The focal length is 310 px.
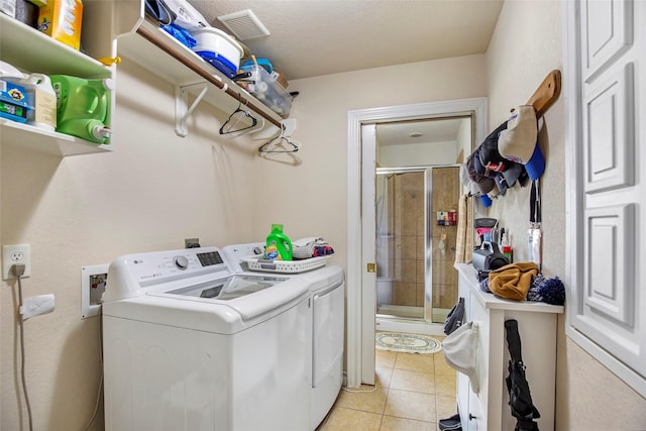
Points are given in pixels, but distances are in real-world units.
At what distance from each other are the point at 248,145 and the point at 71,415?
1.88 metres

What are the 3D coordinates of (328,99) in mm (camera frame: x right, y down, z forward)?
(44, -914, 2416)

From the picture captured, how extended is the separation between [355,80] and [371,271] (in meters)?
1.46

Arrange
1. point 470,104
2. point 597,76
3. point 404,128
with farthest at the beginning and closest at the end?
point 404,128 → point 470,104 → point 597,76

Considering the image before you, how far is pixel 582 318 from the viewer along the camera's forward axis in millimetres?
802

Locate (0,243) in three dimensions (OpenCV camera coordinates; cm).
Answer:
(-105, 9, 100)

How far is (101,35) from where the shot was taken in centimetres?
106

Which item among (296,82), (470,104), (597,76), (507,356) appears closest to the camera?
(597,76)

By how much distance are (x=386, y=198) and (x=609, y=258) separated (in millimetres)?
3414

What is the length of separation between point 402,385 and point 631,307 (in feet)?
6.54

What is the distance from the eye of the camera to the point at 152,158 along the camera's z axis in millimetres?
1582

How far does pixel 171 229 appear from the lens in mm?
1675

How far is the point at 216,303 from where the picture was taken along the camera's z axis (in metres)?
1.09

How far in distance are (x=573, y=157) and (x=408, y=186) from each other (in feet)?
10.5

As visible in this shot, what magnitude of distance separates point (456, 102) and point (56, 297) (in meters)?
2.43

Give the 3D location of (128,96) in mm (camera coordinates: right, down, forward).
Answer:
(-923, -566, 1458)

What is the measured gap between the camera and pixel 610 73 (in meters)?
0.69

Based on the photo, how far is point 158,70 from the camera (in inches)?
63.3

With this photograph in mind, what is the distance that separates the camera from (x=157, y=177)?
1.61m

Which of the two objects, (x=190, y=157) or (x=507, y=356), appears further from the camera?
(x=190, y=157)

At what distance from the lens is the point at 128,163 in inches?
57.2

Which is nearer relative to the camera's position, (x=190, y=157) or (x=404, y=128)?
(x=190, y=157)
